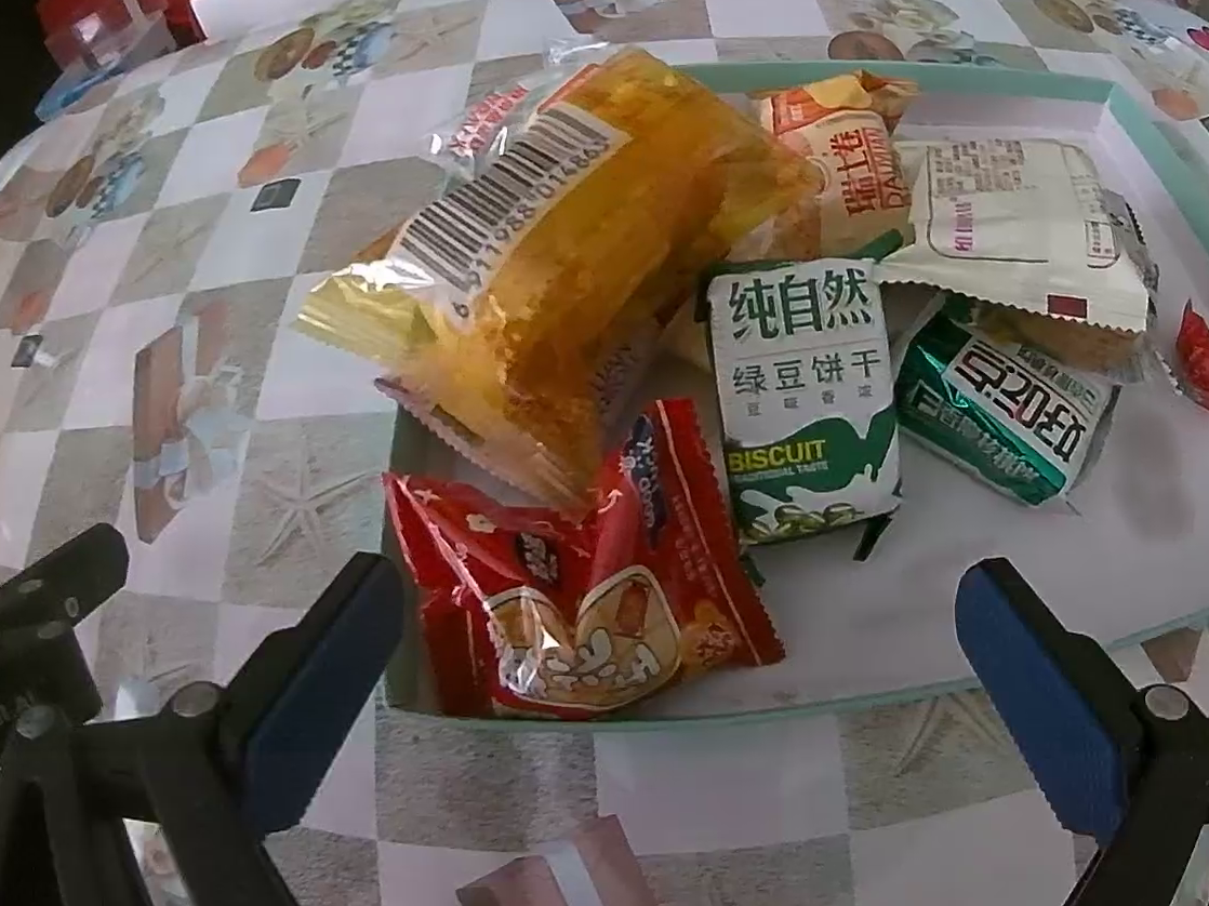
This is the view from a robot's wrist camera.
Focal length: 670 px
line length the cream sachet @ (1010, 229) to the shiny green wrapper @ (1005, 420): 50 mm
line length the translucent yellow packet @ (575, 272) to the orange-and-white pouch @ (841, 152): 121 mm
line length the shallow mint-green tray @ (1186, 467) to the small red twist-wrapped sweet @ (1203, 354): 40 mm
line length the crinkled red foil snack bag @ (586, 612) to the white-and-green biscuit pack @ (809, 402): 68 mm
more remote of the orange-and-white pouch and the white-and-green biscuit pack: the orange-and-white pouch
